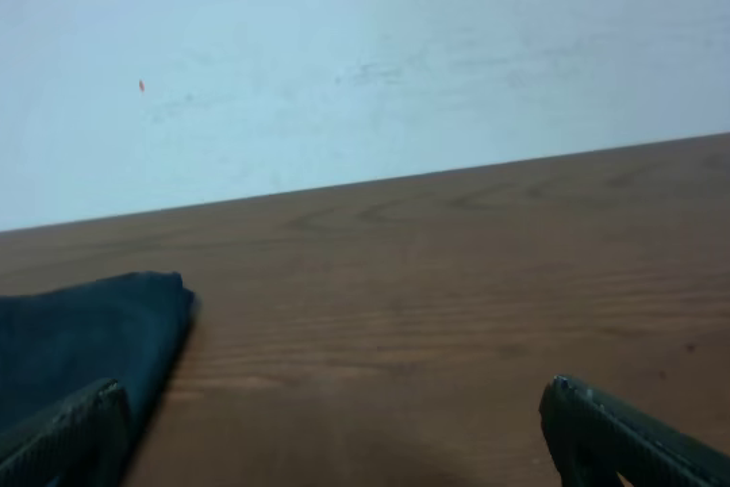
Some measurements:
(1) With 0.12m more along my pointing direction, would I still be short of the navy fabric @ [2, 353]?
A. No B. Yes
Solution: B.
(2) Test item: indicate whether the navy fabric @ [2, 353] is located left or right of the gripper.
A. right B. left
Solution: B.
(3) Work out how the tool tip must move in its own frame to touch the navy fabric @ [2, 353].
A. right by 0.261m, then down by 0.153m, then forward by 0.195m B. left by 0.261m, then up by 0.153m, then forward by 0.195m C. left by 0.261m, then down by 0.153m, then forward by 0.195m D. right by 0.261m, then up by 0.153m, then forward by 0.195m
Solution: C.
